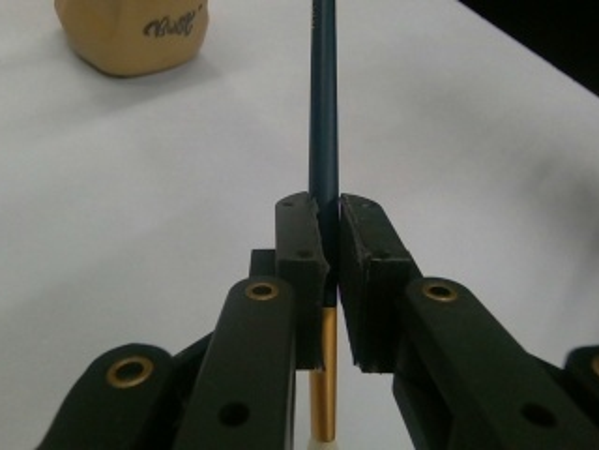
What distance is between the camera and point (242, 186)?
0.22 m

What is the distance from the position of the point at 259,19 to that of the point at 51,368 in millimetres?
283

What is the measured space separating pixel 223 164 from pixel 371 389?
5.28 inches

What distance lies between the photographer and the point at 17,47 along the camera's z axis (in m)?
0.22

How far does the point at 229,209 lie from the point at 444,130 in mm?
194

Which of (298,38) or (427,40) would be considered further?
(427,40)

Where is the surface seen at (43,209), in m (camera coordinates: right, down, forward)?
(-0.111, -0.007, 0.171)

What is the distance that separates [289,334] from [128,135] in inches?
7.23

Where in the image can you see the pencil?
[322,113]

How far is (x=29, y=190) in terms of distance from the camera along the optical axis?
17.3cm

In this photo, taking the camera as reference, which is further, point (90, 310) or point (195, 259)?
point (195, 259)

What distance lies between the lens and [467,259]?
0.24 metres

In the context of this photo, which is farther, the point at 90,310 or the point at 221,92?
the point at 221,92

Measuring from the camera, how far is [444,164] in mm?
289

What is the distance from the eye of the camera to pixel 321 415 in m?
0.10

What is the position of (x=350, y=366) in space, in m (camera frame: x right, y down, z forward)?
(0.022, 0.062, 0.179)

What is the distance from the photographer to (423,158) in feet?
0.94

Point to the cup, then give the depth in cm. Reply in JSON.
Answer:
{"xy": [133, 32], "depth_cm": 20.8}

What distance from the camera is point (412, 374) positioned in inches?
2.90
